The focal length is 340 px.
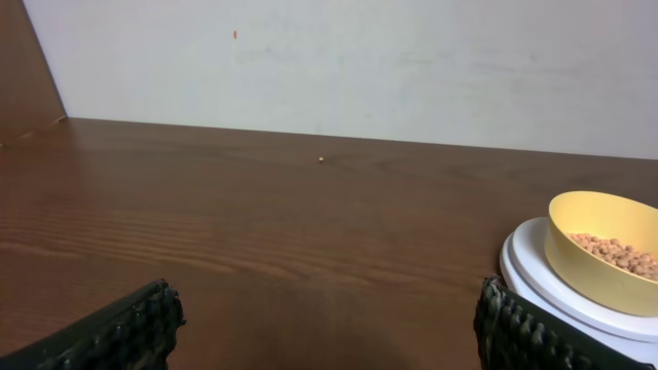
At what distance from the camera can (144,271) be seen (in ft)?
1.034

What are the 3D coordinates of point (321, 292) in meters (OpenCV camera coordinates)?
(-0.009, 0.097, 0.305)

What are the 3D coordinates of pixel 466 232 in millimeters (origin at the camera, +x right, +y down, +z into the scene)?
(157, 55, 390)

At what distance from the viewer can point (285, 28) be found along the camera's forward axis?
52.6 cm

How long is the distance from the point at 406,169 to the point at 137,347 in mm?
469

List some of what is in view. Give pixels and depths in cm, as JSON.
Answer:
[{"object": "pale wall", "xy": [412, 62], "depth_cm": 53.6}]

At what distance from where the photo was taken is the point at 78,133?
57.8 cm

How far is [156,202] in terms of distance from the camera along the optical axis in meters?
0.412

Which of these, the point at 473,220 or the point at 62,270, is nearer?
the point at 62,270

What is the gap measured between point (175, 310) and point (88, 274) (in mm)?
281

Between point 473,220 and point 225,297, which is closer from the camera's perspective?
point 225,297

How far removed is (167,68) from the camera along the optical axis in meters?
0.574

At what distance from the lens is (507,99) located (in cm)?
55.5

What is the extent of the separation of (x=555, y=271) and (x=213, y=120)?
0.564 metres

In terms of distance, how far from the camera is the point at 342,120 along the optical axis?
598 millimetres

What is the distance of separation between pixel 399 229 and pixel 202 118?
1.409 feet

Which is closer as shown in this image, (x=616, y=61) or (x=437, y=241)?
(x=437, y=241)

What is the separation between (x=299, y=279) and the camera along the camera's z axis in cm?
31.7
